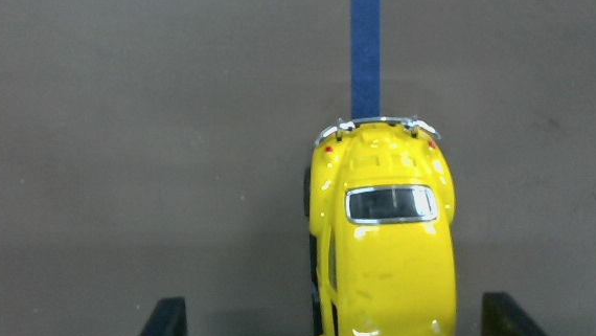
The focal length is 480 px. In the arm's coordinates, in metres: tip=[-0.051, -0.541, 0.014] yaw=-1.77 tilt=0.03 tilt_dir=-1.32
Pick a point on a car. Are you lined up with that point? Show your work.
Car: at (380, 194)
Going straight down, the gripper lands at: (331, 309)
Gap right in the image: about 0.013 m
Gap up in the image: about 0.041 m
Image right, in the arm's axes = (cos(yaw), sin(yaw)) = (cos(-1.77), sin(-1.77)) = (-0.198, -0.980)
Image up, in the arm's axes = (-sin(yaw), cos(yaw)) = (0.980, -0.198)
Move = gap right * image right + gap up * image up = 0.013 * (-0.198, -0.980) + 0.041 * (0.980, -0.198) = (0.038, -0.021) m
Goal = tip + move = (-0.051, -0.541) + (0.038, -0.021) = (-0.013, -0.562) m
Distance to move = sqrt(0.038^2 + (-0.021)^2) = 0.043 m
Lined up (within 0.02 m)? 0.043 >= 0.02, so no
